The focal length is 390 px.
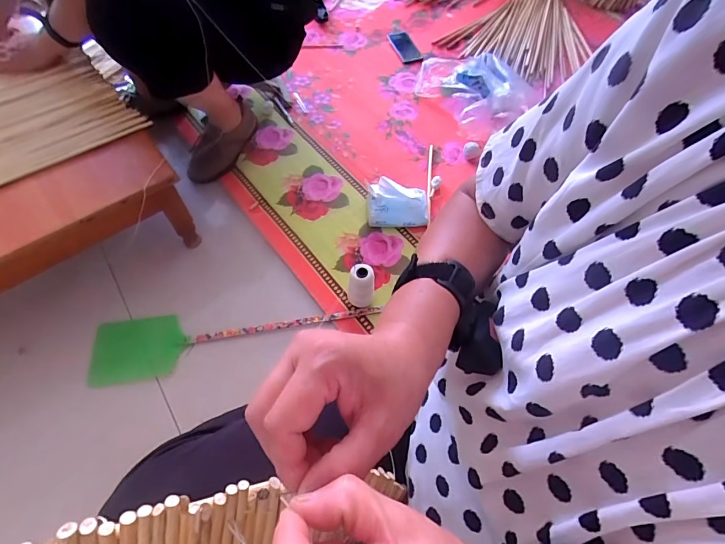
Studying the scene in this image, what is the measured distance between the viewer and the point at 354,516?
165 mm

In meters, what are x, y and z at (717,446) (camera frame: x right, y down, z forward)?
(0.154, 0.076, 0.169)

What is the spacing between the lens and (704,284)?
17.0cm

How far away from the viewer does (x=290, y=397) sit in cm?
19.4

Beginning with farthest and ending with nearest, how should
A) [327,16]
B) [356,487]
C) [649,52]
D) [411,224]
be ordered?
1. [327,16]
2. [411,224]
3. [649,52]
4. [356,487]

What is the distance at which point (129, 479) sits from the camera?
33.8 cm

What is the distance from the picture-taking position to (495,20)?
1.38 metres

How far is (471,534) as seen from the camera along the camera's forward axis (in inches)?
12.63

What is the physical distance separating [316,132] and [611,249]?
3.157 ft

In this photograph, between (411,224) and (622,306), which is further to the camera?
(411,224)

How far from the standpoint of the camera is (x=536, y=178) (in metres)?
0.30

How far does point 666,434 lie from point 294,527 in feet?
0.57

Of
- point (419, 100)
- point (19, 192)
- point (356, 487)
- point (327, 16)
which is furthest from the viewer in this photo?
point (327, 16)

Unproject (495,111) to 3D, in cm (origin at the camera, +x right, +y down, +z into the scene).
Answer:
(35.3, -42.5, 103.0)

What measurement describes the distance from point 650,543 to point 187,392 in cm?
72.0

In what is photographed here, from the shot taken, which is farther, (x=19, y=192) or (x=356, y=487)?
(x=19, y=192)

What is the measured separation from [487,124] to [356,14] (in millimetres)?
613

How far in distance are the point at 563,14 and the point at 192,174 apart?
1.50m

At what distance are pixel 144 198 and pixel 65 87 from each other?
285 mm

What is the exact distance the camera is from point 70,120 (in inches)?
28.26

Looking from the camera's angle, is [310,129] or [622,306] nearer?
[622,306]

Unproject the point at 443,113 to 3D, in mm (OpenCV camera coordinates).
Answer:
(231, -453, 1109)

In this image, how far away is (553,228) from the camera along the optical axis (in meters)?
0.26
